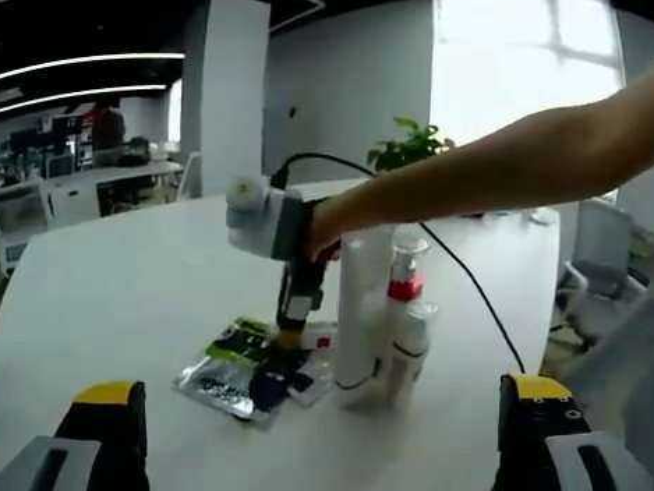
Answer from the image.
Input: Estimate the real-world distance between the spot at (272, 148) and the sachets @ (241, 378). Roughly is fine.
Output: Just about 380 centimetres.
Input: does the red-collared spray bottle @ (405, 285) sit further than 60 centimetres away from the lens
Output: no
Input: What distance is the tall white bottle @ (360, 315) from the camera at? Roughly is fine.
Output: The depth is 23 centimetres.
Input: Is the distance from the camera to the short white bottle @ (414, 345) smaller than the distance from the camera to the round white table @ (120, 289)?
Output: yes
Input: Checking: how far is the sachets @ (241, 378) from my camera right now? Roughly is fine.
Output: Roughly 29 centimetres from the viewpoint.
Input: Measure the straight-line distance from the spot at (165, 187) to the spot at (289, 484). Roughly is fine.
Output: 337 centimetres or so.
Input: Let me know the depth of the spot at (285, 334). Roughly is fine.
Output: The camera is 31 centimetres from the spot at (285, 334).
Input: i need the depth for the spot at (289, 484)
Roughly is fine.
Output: 18 centimetres, roughly.
